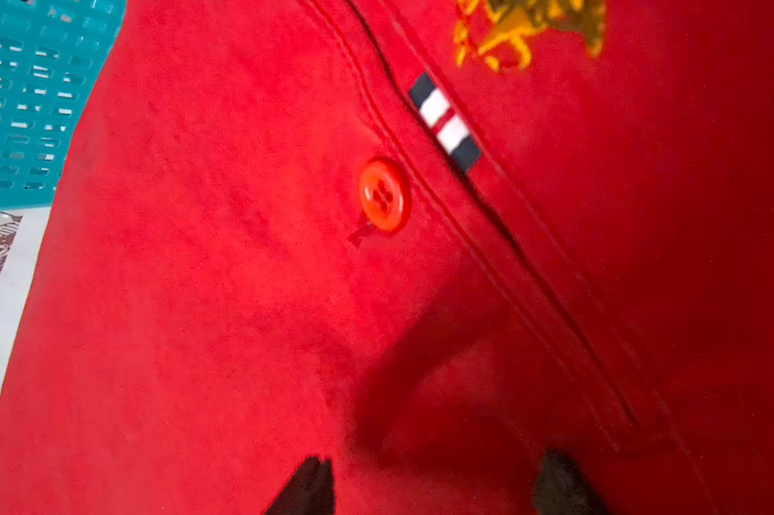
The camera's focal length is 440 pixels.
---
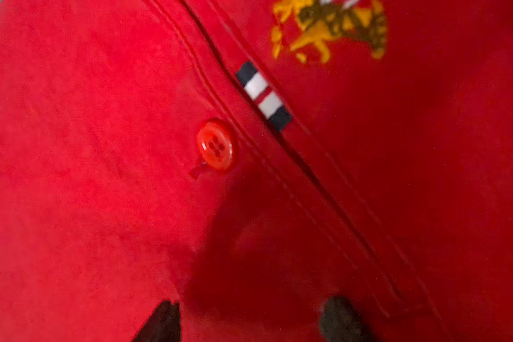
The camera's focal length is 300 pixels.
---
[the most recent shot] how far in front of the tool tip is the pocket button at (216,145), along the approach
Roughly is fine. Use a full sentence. Along the tool axis, the pocket button at (216,145) sits beyond the tool tip by 26 millimeters.
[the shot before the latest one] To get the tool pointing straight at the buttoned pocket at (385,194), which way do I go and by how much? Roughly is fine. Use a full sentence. The end effector points straight at the buttoned pocket at (385,194) after shifting 10 millimeters left and 49 millimeters up.
